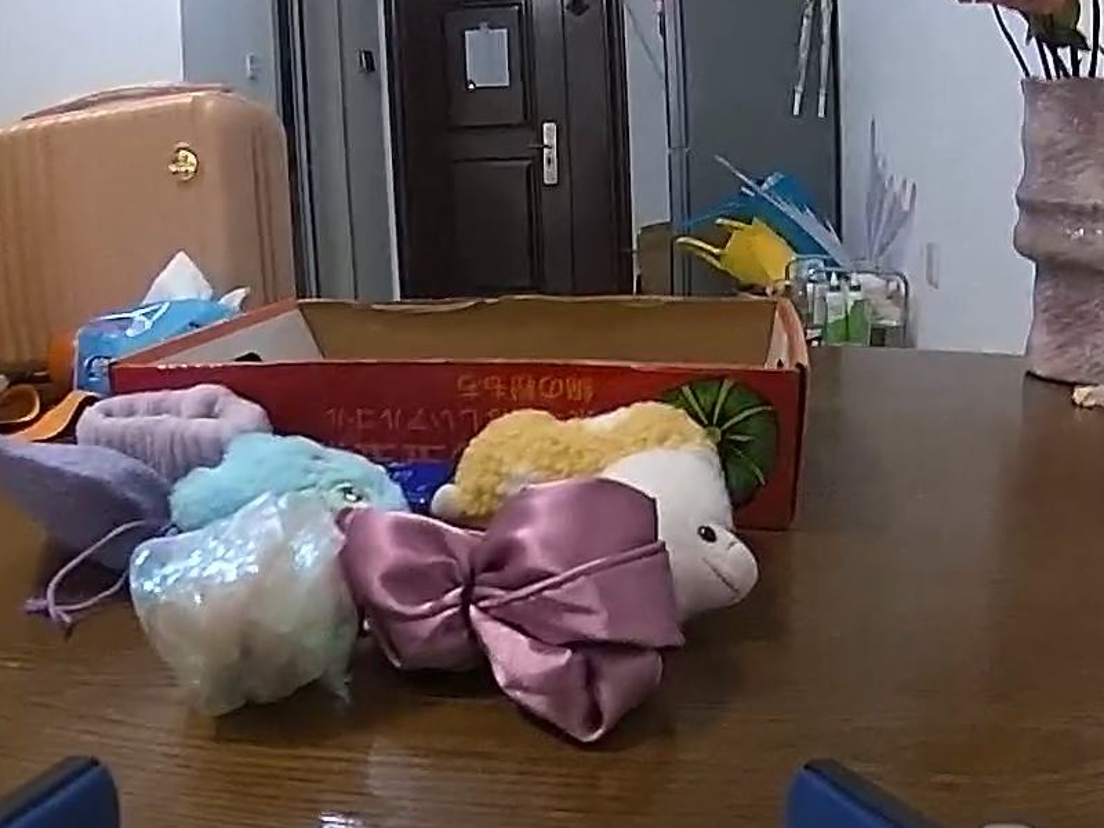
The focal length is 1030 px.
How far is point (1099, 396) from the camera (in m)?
0.618
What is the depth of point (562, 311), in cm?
64.2
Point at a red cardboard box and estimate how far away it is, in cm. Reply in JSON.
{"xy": [381, 380], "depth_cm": 44.9}
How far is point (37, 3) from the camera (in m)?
2.813
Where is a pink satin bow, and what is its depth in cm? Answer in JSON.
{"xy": [565, 598], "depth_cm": 27.5}
